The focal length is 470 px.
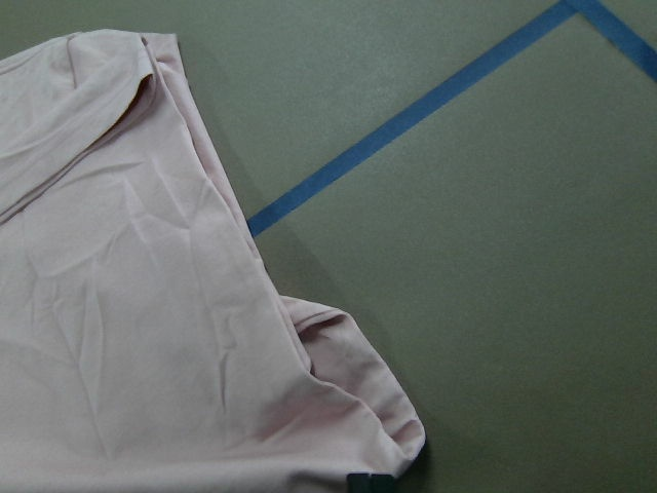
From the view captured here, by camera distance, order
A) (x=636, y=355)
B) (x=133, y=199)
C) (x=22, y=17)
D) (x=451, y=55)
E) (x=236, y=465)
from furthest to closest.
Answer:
(x=22, y=17)
(x=133, y=199)
(x=451, y=55)
(x=236, y=465)
(x=636, y=355)

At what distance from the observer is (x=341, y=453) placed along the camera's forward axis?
19.1 cm

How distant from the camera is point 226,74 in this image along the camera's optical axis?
26.2 cm

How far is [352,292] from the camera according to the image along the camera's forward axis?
210 mm

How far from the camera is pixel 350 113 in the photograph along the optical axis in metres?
0.234

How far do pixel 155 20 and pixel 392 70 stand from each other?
0.156 m

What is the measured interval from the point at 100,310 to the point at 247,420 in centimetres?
9.7

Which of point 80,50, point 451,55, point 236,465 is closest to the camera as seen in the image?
point 236,465

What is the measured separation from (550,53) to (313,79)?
0.113 meters

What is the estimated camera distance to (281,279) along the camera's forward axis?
0.725 feet

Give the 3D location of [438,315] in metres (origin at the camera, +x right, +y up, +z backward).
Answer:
(0.045, -0.029, -0.197)

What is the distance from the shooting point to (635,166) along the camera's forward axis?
0.192 m

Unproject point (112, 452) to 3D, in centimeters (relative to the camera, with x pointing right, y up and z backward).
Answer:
(-10.0, -9.5, -21.7)

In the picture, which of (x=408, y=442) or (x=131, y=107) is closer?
(x=408, y=442)

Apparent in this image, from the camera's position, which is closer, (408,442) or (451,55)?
(408,442)

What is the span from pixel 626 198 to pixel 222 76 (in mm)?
207

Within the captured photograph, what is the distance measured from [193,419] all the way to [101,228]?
0.371 ft

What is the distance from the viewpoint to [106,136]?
26.8 centimetres

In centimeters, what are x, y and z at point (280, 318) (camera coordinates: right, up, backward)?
(-2.1, -3.2, -20.5)

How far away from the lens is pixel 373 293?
20.7 cm

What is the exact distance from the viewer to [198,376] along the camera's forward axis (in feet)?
0.708

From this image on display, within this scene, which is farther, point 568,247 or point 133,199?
point 133,199

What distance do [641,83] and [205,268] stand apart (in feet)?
0.677
